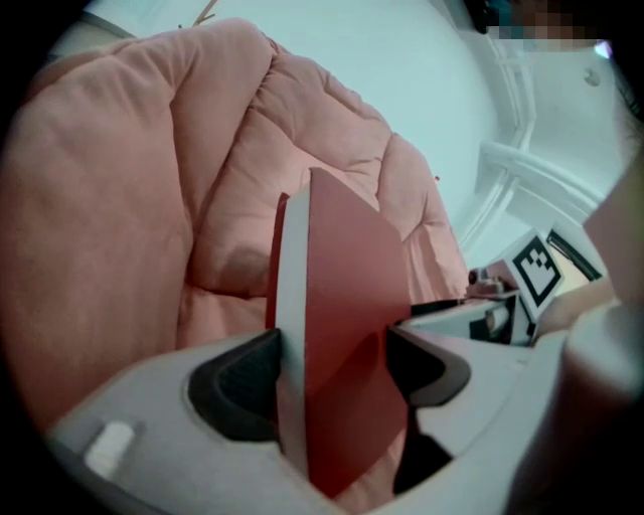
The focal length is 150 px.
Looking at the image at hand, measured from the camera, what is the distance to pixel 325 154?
277 millimetres

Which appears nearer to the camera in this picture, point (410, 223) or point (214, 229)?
point (214, 229)

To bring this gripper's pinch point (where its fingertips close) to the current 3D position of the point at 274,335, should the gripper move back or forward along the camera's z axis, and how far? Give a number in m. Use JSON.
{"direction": "back", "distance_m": 0.021}

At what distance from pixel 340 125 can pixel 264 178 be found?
199 millimetres

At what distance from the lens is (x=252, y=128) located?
17.8 cm

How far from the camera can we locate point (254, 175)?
18.9 centimetres

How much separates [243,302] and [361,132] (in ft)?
1.291

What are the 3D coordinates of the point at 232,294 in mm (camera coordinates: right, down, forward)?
(-119, 49, 174)

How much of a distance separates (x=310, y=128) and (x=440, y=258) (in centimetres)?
35.6

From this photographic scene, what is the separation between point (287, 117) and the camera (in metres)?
0.202

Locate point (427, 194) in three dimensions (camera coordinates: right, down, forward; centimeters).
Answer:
(25.2, -15.4, 32.1)

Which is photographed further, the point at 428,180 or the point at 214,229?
the point at 428,180

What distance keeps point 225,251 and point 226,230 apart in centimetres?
2.7

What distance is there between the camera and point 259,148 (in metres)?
0.188

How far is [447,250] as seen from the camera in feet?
0.904

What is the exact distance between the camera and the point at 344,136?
26.4 centimetres

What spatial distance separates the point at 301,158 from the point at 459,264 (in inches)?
15.39

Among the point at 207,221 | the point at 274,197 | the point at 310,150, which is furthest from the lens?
the point at 310,150

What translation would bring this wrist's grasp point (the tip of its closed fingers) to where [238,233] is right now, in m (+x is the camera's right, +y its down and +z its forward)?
(-0.117, -0.082, 0.066)

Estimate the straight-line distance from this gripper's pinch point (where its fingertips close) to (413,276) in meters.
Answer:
0.238

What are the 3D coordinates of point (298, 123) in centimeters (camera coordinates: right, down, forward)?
(-4.9, -23.9, 21.8)

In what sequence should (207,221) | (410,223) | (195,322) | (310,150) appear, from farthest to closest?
(410,223) → (310,150) → (207,221) → (195,322)

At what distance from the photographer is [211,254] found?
0.155 meters

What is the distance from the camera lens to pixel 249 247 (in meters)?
0.181

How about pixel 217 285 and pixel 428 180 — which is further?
pixel 428 180

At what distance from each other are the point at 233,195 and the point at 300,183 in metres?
0.120

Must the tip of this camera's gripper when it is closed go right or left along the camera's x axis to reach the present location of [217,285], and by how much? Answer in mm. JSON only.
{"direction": "left", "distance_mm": 139}
